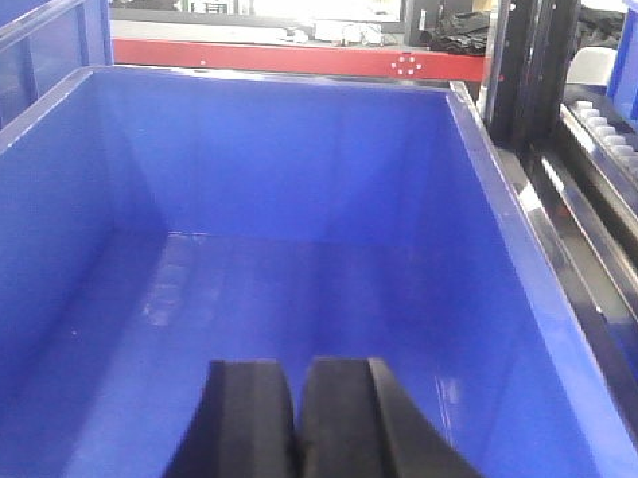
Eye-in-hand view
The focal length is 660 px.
The scene depth at the point at (561, 208) is eight hundred twenty-nine millimetres.
The point at (526, 393) is at a depth of three hundred twenty-nine millimetres.
The actual distance between the point at (561, 208) and the point at (526, 393) is close to five hundred forty-nine millimetres.
In camera coordinates, the point at (19, 100) has a depth of seven hundred forty-four millimetres.
